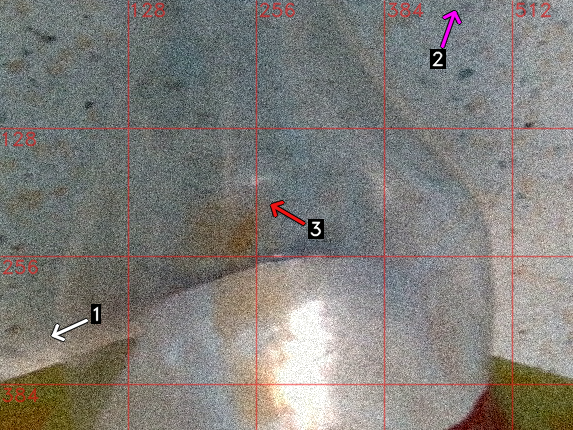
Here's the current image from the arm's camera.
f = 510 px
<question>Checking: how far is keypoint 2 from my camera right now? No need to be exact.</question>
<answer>approximately 11 cm</answer>
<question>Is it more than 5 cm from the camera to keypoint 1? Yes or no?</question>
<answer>yes</answer>
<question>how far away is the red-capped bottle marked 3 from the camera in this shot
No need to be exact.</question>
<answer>approximately 10 cm</answer>
